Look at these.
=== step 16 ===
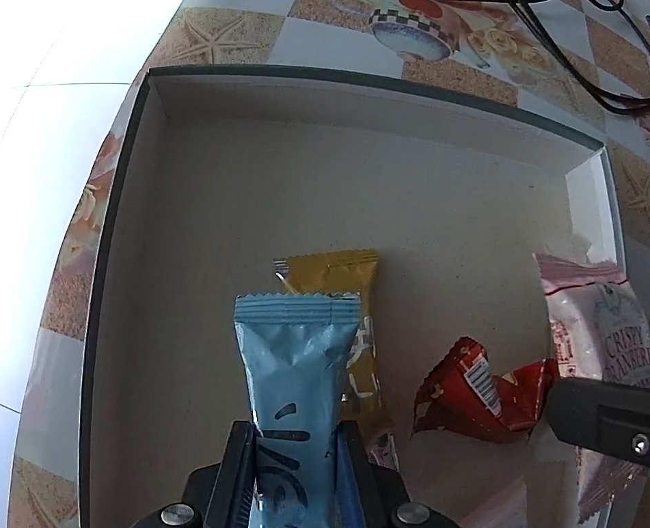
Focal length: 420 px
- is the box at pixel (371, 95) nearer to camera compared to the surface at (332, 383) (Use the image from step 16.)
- nope
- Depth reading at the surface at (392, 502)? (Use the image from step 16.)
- 79 mm
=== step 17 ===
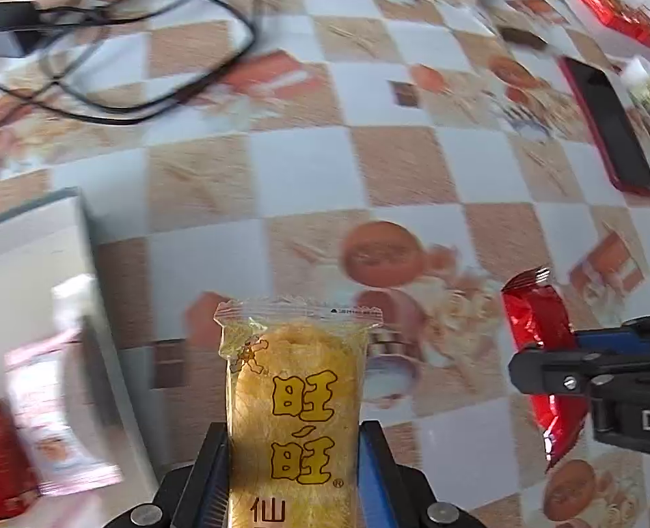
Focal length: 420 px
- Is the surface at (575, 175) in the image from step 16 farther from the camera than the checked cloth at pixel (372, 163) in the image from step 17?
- nope
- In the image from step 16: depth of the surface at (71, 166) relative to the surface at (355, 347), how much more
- 538 mm
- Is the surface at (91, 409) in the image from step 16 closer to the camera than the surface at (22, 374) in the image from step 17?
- yep
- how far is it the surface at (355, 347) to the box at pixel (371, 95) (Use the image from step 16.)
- 103 mm
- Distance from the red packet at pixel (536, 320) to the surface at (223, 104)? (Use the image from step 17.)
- 232 mm
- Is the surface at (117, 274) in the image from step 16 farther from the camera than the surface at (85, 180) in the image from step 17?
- nope
